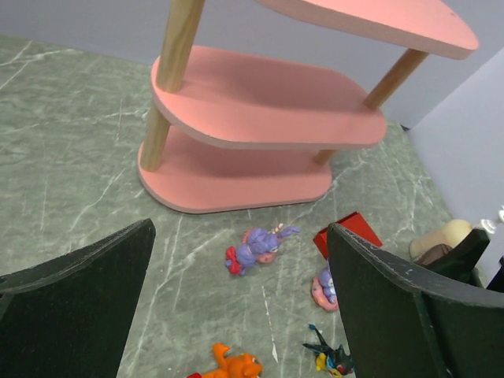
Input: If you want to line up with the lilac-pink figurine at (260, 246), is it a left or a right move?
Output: Right.
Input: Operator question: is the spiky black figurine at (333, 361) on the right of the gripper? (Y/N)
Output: Y.
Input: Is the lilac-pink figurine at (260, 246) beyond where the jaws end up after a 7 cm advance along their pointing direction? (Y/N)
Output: Y.
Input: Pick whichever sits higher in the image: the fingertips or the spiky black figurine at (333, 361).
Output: The fingertips.
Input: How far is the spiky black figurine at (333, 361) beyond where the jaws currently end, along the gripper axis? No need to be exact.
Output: 1 cm.
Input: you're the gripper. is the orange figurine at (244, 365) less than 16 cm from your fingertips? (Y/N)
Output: N.
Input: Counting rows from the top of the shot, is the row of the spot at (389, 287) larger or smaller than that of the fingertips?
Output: Larger.
